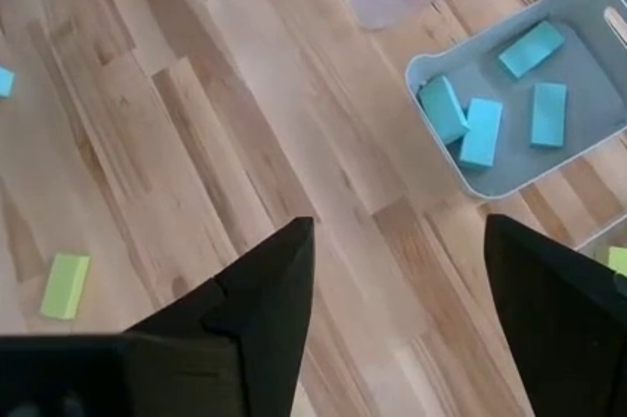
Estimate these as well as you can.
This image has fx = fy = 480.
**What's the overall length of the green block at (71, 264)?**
5.9 cm

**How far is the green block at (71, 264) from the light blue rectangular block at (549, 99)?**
49.3 cm

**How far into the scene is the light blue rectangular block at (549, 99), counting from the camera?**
45.4 cm

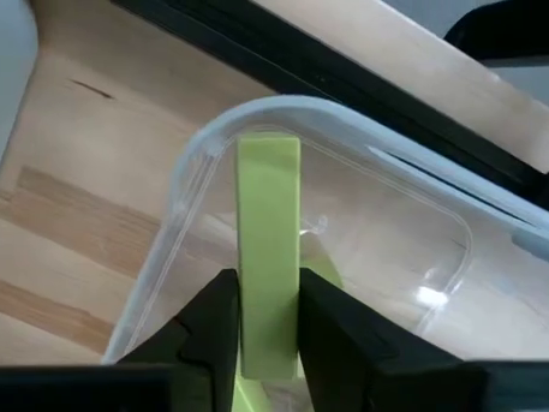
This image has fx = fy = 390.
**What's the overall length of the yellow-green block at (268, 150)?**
5.9 cm

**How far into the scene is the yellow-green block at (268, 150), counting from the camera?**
8.3 cm

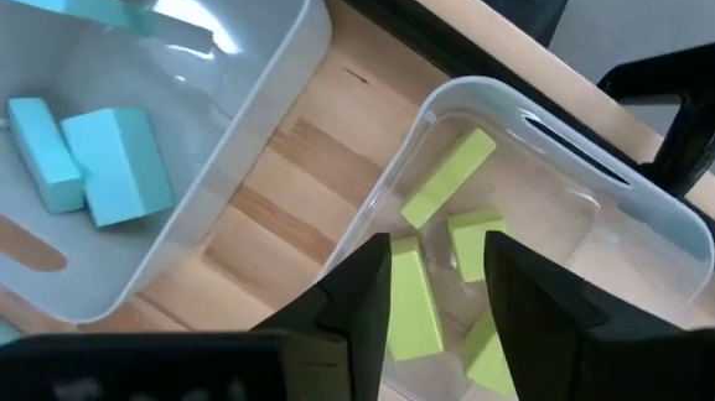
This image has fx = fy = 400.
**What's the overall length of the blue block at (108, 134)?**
6.0 cm

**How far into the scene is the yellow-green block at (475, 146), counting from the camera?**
20.9 cm

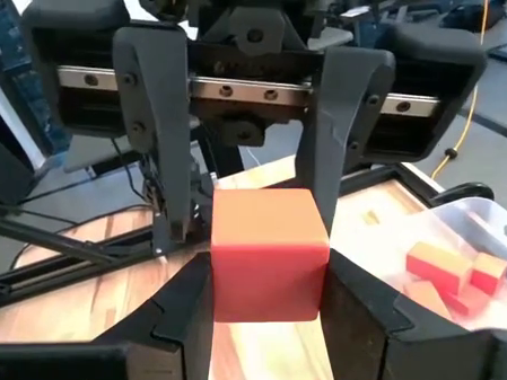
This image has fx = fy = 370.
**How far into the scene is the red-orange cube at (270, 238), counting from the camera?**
9.3 cm

